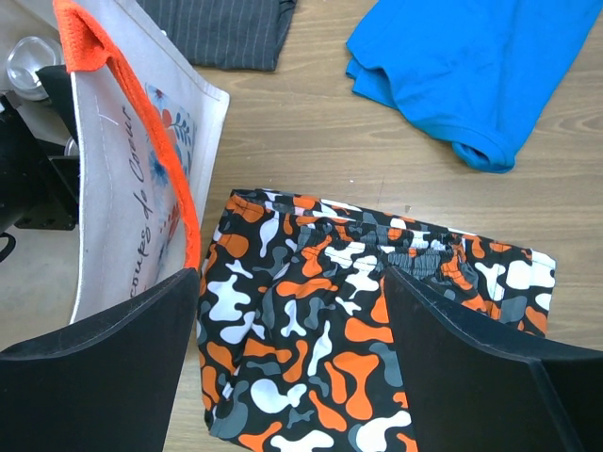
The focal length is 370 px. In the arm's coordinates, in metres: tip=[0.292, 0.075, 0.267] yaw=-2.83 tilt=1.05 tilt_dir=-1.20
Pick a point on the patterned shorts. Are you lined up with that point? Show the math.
Patterned shorts: at (302, 376)
Where the gripper would land, going straight down: (323, 287)
Error right in the image ≈ -0.023 m
Error up in the image ≈ -0.088 m
Image right, in the arm's axes = (cos(yaw), sin(yaw)) = (cos(-2.83), sin(-2.83)) = (-0.952, -0.307)
Image up, in the arm's axes = (-sin(yaw), cos(yaw)) = (0.307, -0.952)
Move = error right × image right + error up × image up = -0.023 × (-0.952, -0.307) + (-0.088) × (0.307, -0.952) = (-0.005, 0.091) m
Goal = tip + move = (0.292, 0.075) + (-0.005, 0.091) = (0.287, 0.166) m
Length of the move = √((-0.005)² + 0.091²) = 0.091 m
Lined up (within 0.02 m)? 0.091 ≥ 0.02, so no
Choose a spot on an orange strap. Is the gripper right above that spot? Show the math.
Orange strap: at (89, 47)
Where the gripper would land, going straight down: (323, 287)
Error right in the image ≈ -0.106 m
Error up in the image ≈ 0.120 m
Image right, in the arm's axes = (cos(yaw), sin(yaw)) = (cos(-2.83), sin(-2.83)) = (-0.952, -0.307)
Image up, in the arm's axes = (-sin(yaw), cos(yaw)) = (0.307, -0.952)
Move = error right × image right + error up × image up = -0.106 × (-0.952, -0.307) + 0.120 × (0.307, -0.952) = (0.138, -0.082) m
Goal = tip + move = (0.292, 0.075) + (0.138, -0.082) = (0.430, -0.007) m
Length of the move = √(0.138² + (-0.082)²) = 0.161 m
Lined up (within 0.02 m)? 0.161 ≥ 0.02, so no
